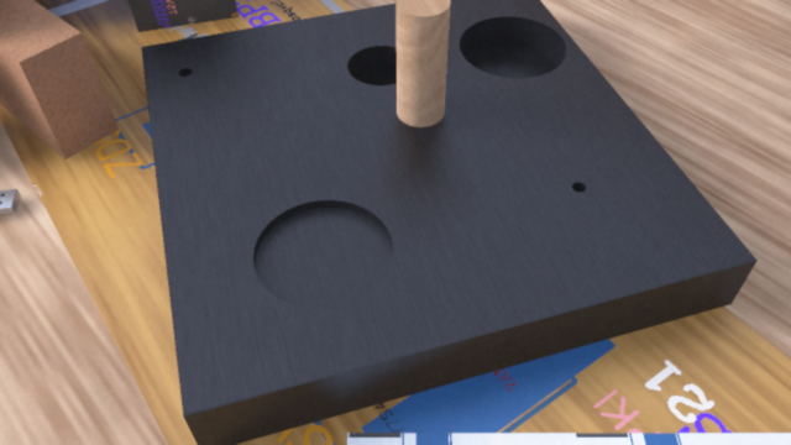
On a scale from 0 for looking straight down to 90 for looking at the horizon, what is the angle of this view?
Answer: Roughly 42°.
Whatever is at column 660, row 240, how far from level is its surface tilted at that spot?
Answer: Roughly 0°.
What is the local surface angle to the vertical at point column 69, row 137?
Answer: Roughly 0°.
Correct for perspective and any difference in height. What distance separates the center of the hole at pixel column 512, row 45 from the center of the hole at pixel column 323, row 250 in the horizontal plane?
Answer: Roughly 0.162 meters.
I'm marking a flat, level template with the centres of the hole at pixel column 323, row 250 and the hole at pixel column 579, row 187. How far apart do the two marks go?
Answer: Roughly 0.109 meters.
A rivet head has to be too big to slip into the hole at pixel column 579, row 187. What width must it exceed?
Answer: Roughly 0.006 meters.
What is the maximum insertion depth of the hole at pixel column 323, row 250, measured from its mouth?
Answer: Roughly 0.004 meters.
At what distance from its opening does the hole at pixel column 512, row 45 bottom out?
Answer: Roughly 0.018 meters.
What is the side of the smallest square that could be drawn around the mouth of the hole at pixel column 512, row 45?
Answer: Roughly 0.055 meters.
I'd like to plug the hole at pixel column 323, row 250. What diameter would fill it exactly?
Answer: Roughly 0.054 meters.
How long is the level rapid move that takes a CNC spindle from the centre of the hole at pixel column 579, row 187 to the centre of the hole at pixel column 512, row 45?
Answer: Roughly 0.103 meters.
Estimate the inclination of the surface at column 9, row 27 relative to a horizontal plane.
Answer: Roughly 0°.
